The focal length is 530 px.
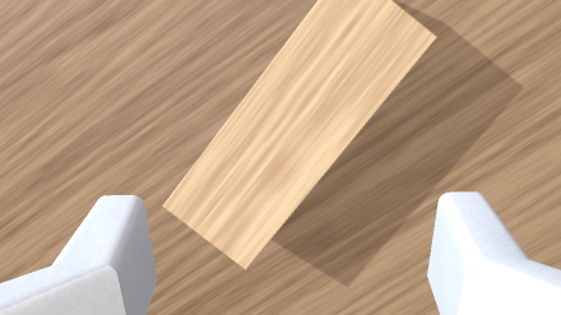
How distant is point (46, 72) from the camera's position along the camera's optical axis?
196 millimetres

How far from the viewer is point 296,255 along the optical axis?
19.9 cm

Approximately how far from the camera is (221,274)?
0.204 m

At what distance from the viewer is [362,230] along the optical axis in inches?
7.63

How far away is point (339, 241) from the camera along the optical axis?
0.196 m

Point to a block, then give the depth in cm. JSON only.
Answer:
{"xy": [300, 116], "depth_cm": 15.6}

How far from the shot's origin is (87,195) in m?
0.204

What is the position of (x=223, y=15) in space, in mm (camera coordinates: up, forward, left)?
(49, 184, 19)

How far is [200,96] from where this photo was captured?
19.1 centimetres

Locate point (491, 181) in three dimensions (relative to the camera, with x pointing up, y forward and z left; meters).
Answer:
(-0.008, 0.184, -0.074)

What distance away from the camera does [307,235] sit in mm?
197

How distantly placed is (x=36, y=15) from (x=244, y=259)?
0.114 meters

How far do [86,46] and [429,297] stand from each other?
154 mm
